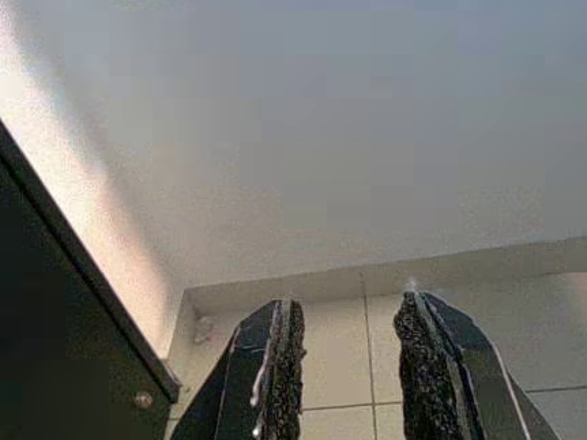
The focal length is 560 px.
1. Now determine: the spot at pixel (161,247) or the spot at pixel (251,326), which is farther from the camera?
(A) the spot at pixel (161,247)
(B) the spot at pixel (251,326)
A
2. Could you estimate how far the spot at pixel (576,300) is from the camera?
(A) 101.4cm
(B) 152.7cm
A
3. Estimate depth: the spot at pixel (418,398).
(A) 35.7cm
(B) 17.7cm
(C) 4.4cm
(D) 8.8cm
D
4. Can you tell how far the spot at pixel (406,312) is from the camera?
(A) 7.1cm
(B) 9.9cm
B
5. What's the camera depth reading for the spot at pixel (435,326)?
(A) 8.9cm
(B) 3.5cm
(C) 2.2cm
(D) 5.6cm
A
